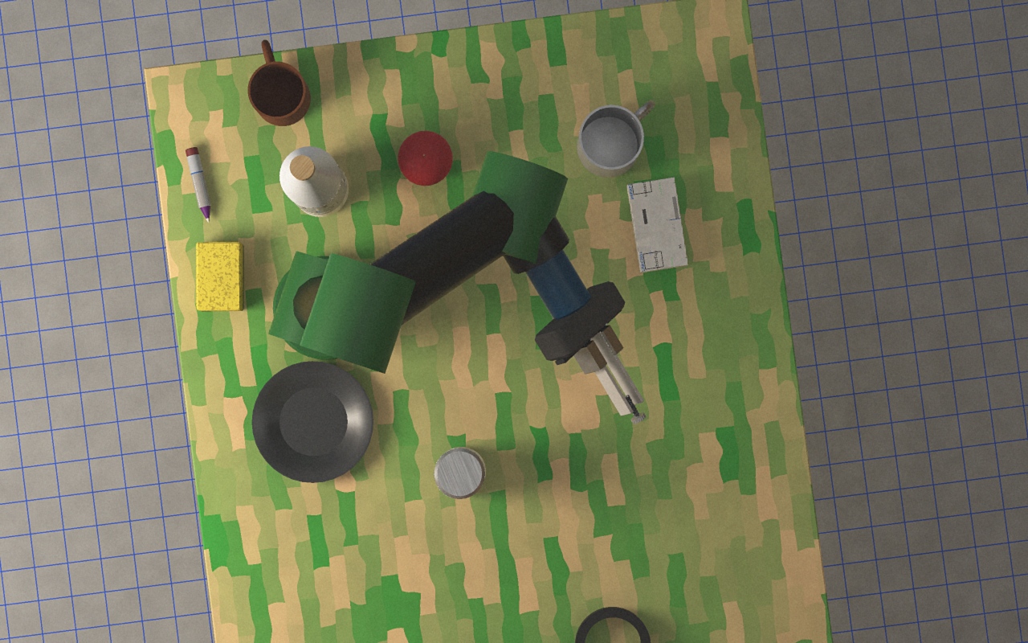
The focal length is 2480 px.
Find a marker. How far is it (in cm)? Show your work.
Location: (198, 181)
Edges: (191, 148), (208, 222)
Size in pixels = √((208 - 191)² + (222 - 148)²) = 76 px
Real size ≈ 10.1 cm
Distance from the camera = focal length · real size / size in pixels = 2480 · 10.1 / 76 = 329.6 cm
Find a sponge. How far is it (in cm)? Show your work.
Location: (219, 276)
Edges: (220, 242), (220, 310)
Size in pixels = 310 - 242 = 68 px
Real size ≈ 9.1 cm
Distance from the camera = focal length · real size / size in pixels = 2480 · 9.1 / 68 = 331.9 cm
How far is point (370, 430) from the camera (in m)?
3.321
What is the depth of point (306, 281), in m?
3.194
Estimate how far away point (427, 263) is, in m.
2.937
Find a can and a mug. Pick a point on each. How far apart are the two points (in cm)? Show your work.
Can: at (460, 473), depth ≈ 321.8 cm
Mug: at (612, 139), depth ≈ 335.1 cm
Gap across the image ≈ 48.6 cm
Depth gap = 335.1 - 321.8 = 13.3 cm
Total distance = √(gap across the image² + depth gap²) = √(48.6² + 13.3²) = 50.4 cm
